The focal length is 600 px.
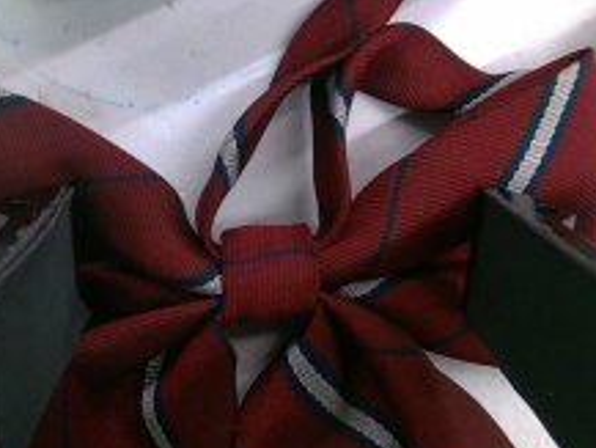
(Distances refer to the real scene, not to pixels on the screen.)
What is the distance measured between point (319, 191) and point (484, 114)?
0.100 feet

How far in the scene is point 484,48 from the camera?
0.123 meters

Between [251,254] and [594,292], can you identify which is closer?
[594,292]

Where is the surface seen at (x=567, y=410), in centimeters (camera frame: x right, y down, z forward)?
(3.1, 2.2, 7.6)

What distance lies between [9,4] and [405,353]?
0.095m

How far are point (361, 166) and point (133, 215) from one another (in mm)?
47

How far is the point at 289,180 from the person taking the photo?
0.374 feet

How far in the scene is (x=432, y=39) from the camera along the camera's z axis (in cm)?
11.3

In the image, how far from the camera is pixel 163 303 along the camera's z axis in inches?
3.78

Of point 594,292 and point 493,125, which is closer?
point 594,292

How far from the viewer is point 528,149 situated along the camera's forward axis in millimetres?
102

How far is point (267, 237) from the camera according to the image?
9.9 cm

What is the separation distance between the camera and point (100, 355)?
8.7 cm

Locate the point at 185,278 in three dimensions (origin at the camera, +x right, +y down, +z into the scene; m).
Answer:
(-0.018, 0.009, 0.094)

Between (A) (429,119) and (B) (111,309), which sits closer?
(B) (111,309)

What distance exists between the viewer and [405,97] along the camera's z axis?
0.377ft

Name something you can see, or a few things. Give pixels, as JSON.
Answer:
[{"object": "dark red striped bow tie", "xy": [278, 278]}]

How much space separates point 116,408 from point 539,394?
0.210ft
